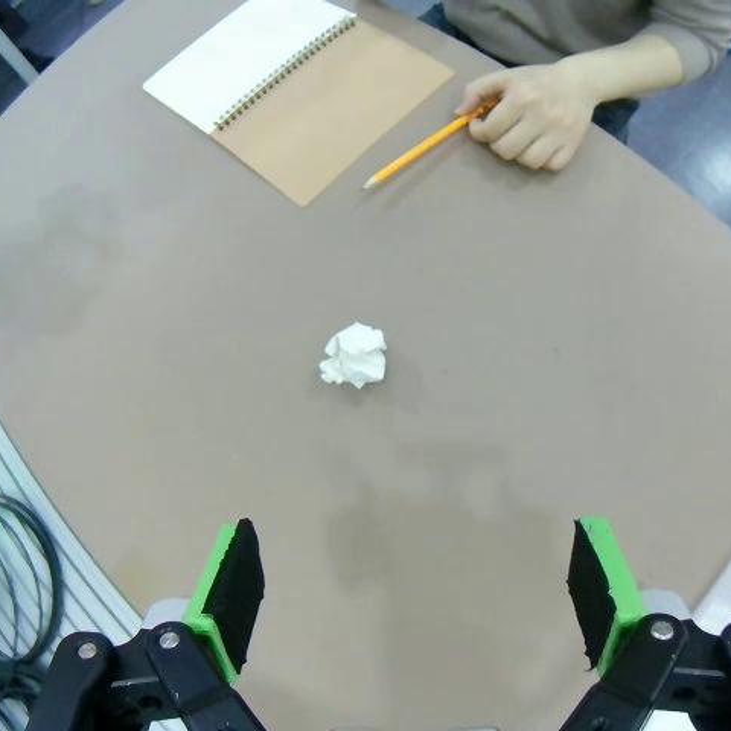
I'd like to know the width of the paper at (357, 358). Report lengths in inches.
The paper at (357, 358): about 1.7 in.
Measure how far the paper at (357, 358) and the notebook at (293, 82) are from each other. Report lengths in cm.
approx 31.1 cm
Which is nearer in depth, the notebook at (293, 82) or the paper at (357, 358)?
Closer: the paper
